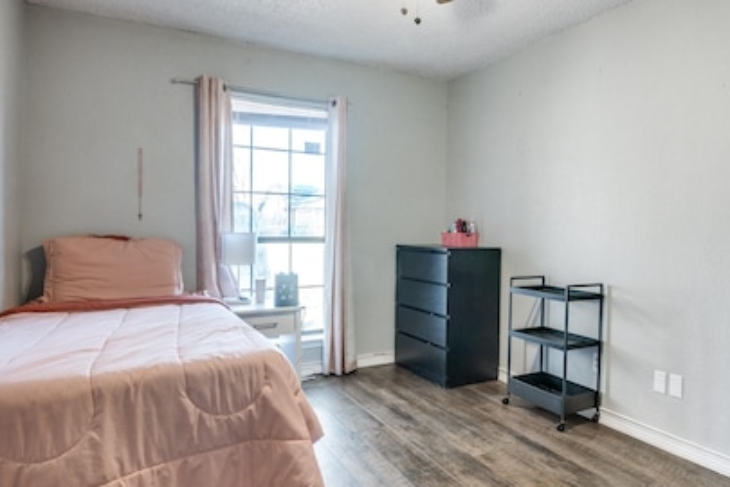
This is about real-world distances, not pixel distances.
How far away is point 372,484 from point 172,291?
175 centimetres

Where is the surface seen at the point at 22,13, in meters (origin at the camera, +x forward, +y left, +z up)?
(3.29, 1.93, 1.33)

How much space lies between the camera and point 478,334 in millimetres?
3669

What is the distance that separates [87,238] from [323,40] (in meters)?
1.98

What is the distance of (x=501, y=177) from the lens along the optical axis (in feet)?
12.4

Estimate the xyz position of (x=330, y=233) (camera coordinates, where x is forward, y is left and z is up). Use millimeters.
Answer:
(4011, 234, 75)

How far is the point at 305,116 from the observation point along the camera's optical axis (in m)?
4.12

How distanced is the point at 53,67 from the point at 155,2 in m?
0.77

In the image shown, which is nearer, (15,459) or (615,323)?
(15,459)

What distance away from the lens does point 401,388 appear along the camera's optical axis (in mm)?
3591

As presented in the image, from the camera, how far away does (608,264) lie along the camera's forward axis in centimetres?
281

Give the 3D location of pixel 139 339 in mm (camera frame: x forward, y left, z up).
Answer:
(2036, 817, -362)

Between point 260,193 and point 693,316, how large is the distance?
307 cm

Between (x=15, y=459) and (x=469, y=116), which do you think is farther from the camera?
(x=469, y=116)

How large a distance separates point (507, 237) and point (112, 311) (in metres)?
2.56

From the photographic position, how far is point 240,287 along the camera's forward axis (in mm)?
3939

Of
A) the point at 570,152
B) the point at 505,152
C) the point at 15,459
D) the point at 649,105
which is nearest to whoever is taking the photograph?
the point at 15,459

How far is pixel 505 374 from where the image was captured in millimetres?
3691

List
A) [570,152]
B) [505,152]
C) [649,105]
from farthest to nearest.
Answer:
1. [505,152]
2. [570,152]
3. [649,105]

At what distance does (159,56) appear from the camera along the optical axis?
3636 mm

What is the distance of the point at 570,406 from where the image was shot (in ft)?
9.00

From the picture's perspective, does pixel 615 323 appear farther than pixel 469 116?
No

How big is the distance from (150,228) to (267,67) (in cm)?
142
